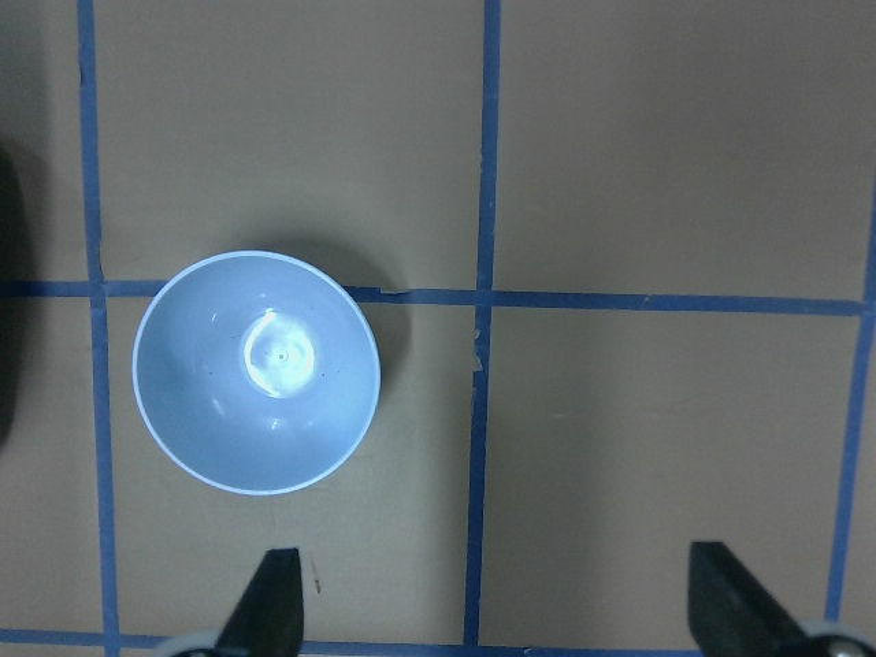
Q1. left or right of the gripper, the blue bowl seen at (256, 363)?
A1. Left.

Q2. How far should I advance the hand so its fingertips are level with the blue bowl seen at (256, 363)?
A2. 0.240 meters.

